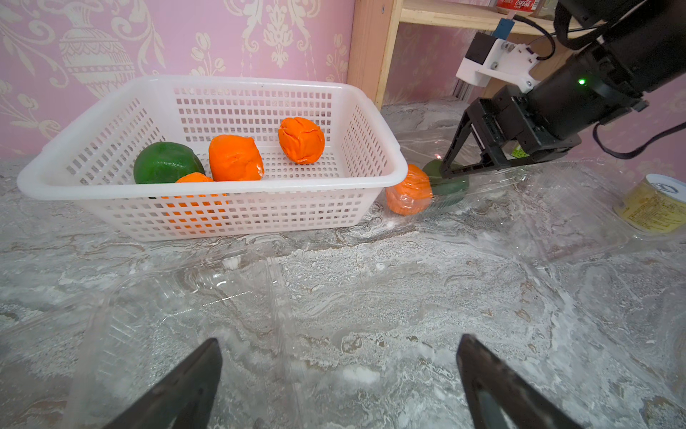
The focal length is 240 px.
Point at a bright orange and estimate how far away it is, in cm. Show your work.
Location: (301, 136)
Edges: (279, 140), (324, 140)
Apparent size = 324 - 279 = 45 px
Real size ≈ 7.3 cm
Distance from the camera = focal length × real size / apparent size = 240 × 7.3 / 45 = 38.9 cm
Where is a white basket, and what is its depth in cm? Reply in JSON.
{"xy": [182, 109], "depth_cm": 38.5}
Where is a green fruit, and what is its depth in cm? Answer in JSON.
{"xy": [165, 161], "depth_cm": 28.8}
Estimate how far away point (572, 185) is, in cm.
47.0
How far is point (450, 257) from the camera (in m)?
0.32
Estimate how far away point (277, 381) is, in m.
0.21
